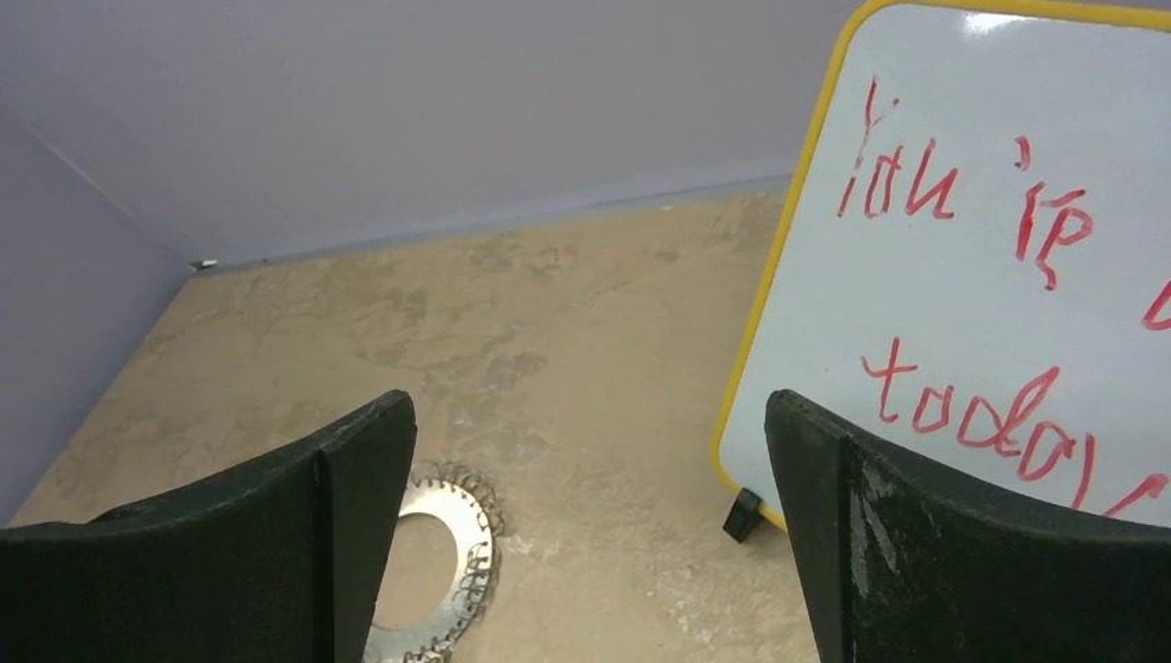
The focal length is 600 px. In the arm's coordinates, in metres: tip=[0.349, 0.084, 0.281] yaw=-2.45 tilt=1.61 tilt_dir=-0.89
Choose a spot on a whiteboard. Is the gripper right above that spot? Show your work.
Whiteboard: at (970, 270)
Spot straight below the gripper: (750, 660)
Gap right in the picture ≈ 0.135 m
Gap up in the picture ≈ 0.101 m
Picture right, in the arm's axes = (cos(yaw), sin(yaw)) = (cos(-2.45), sin(-2.45)) = (-0.770, -0.638)
Picture up, in the arm's axes = (-sin(yaw), cos(yaw)) = (0.638, -0.770)
Move = gap right · picture right + gap up · picture up = 0.135 · (-0.770, -0.638) + 0.101 · (0.638, -0.770) = (-0.040, -0.164) m
Goal = tip + move = (0.349, 0.084) + (-0.040, -0.164) = (0.309, -0.080) m
Distance to move = √((-0.040)² + (-0.164)²) = 0.169 m
Lined up (within 0.02 m)? 0.169 ≥ 0.02, so no
